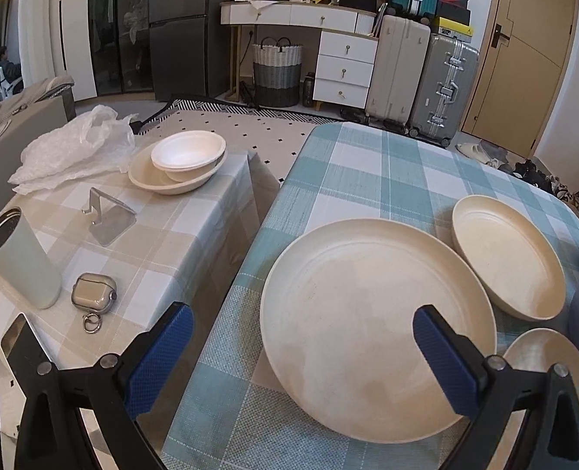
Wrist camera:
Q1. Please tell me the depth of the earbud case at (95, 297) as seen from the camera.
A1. Maybe 11.5 in.

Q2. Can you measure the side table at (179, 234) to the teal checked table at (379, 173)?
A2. Roughly 13.6 in in a straight line.

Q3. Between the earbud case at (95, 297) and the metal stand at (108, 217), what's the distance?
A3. I get 8.0 in.

